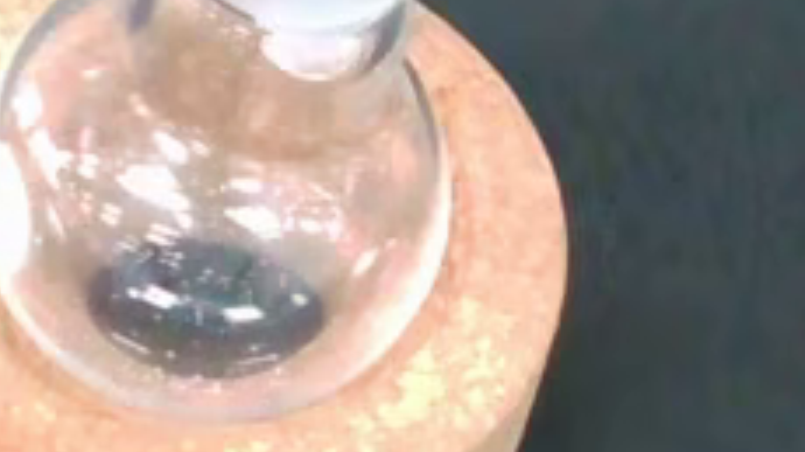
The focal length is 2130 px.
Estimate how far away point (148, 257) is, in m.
0.21
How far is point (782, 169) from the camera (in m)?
0.28
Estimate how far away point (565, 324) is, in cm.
26.6
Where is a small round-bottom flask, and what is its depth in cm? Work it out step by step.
Pixel: (204, 155)
Opposite edges: (24, 39), (414, 77)
Size in the image = √((414 - 24)² + (77 - 39)²) = 392 px
True size ≈ 4.0 cm
Distance = focal length × true size / size in the image = 2130 × 4.0 / 392 = 21.7 cm
